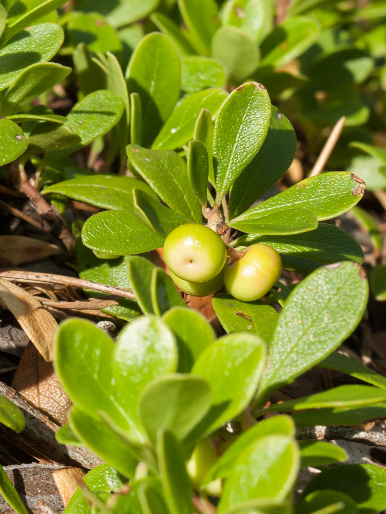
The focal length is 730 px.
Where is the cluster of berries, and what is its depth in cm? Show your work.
Pixel: (213, 267)
Edge pixels: (163, 250), (277, 279)
Size in pixels = √((277 − 163)² + (279 − 250)²) = 118 px
Real size ≈ 1.6 cm
Depth = focal length × real size ÷ size in pixels = 730 × 1.6 ÷ 118 = 9.9 cm
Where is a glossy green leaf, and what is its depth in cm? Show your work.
Pixel: (315, 321)
Edge pixels: (263, 390), (358, 265)
Size in pixels = √((358 − 263)² + (390 − 265)²) = 157 px
Real size ≈ 2.0 cm
Depth = focal length × real size ÷ size in pixels = 730 × 2.0 ÷ 157 = 9.3 cm
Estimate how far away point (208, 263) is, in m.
0.097
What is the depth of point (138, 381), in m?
0.085
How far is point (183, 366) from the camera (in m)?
0.088
